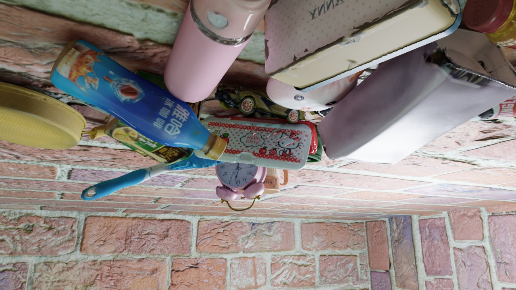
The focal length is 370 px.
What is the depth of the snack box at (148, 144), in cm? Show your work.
Edge pixels: (109, 115), (185, 159)
Actual size parallel to the image plane ≈ 12.9 cm
Size in pixels = √((185 − 109)² + (159 − 115)²) = 88 px
Depth = focal length × actual size ÷ size in pixels = 370 × 12.9 ÷ 88 = 54.2 cm
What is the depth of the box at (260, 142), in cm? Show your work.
Edge pixels: (203, 126), (317, 134)
Actual size parallel to the image plane ≈ 19.9 cm
Size in pixels = √((317 − 203)² + (134 − 126)²) = 114 px
Depth = focal length × actual size ÷ size in pixels = 370 × 19.9 ÷ 114 = 64.6 cm
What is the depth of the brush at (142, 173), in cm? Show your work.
Edge pixels: (82, 198), (217, 160)
Actual size parallel to the image plane ≈ 27.2 cm
Size in pixels = √((217 − 82)² + (198 − 160)²) = 140 px
Depth = focal length × actual size ÷ size in pixels = 370 × 27.2 ÷ 140 = 71.9 cm
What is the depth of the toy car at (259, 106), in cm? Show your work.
Edge pixels: (214, 97), (304, 112)
Actual size parallel to the image plane ≈ 14.0 cm
Size in pixels = √((304 − 214)² + (112 − 97)²) = 91 px
Depth = focal length × actual size ÷ size in pixels = 370 × 14.0 ÷ 91 = 56.9 cm
